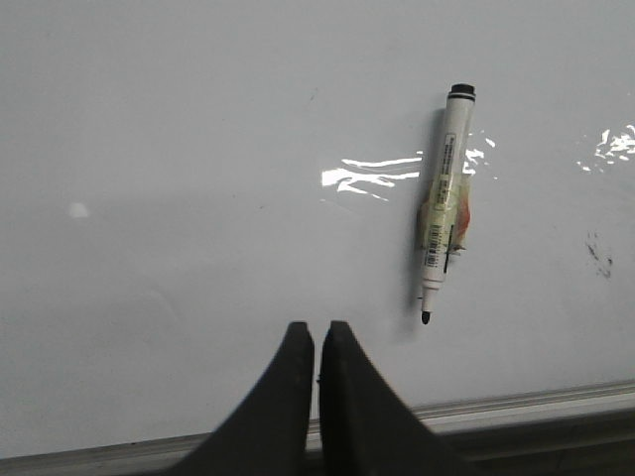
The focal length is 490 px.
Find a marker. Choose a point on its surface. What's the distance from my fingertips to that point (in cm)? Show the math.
Where the fingertips would meet: pixel (316, 357), depth ~ 11.6 cm
Marker: pixel (442, 207), depth ~ 27.6 cm
Forward = object depth - fingertip depth = 27.6 - 11.6 = 16.0 cm
Right of the fingertips ~ 7.0 cm
Down from the fingertips ~ -3.9 cm
Distance = sqrt(forward**2 + right**2 + down**2) = sqrt(16.0**2 + 7.0**2 + (-3.9)**2) = 17.9 cm
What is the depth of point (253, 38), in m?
0.29
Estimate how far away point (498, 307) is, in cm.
30.8
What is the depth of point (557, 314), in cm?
31.1
